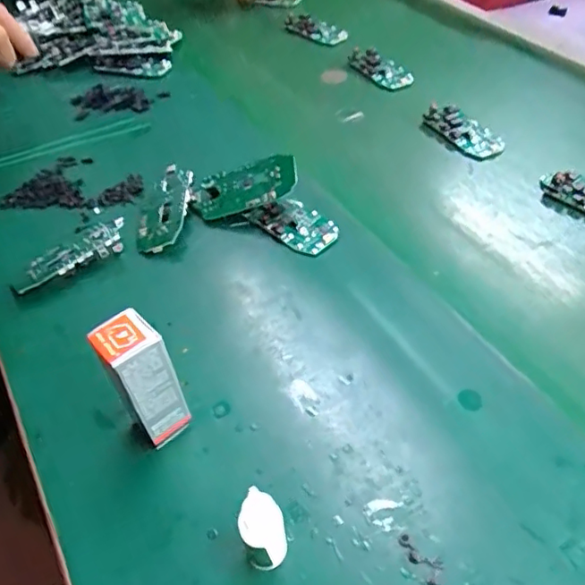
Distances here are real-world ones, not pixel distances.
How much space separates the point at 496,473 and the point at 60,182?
17.84 inches

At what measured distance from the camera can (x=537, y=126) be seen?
0.602 m

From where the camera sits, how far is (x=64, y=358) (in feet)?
1.352

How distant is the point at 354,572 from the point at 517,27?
758 mm

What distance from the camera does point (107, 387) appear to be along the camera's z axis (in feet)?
1.273

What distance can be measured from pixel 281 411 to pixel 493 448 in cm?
13.2

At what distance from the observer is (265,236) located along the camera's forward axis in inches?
18.54

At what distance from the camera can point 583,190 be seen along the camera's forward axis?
50.8 centimetres

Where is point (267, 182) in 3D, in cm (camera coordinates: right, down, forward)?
(-2.1, -9.3, 47.9)

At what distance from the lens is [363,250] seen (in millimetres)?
465

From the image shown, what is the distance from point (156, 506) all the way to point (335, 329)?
16.7 cm

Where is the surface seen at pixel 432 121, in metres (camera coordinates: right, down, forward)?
(0.147, -0.180, 0.591)

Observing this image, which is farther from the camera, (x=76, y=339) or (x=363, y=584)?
(x=76, y=339)

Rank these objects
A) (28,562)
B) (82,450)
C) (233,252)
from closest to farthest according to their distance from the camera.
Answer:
(82,450), (233,252), (28,562)

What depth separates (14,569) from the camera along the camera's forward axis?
99.8cm

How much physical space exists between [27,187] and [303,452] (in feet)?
1.242

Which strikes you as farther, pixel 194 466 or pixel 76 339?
pixel 76 339

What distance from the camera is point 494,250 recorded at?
0.469 m

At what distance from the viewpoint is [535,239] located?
1.580ft

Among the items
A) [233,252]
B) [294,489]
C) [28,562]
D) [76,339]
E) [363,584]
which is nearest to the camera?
[363,584]

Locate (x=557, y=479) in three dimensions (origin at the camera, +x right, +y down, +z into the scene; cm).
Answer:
(15.3, 10.8, 32.5)

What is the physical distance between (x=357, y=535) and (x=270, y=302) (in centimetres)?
17.8

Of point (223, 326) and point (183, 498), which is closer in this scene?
point (183, 498)
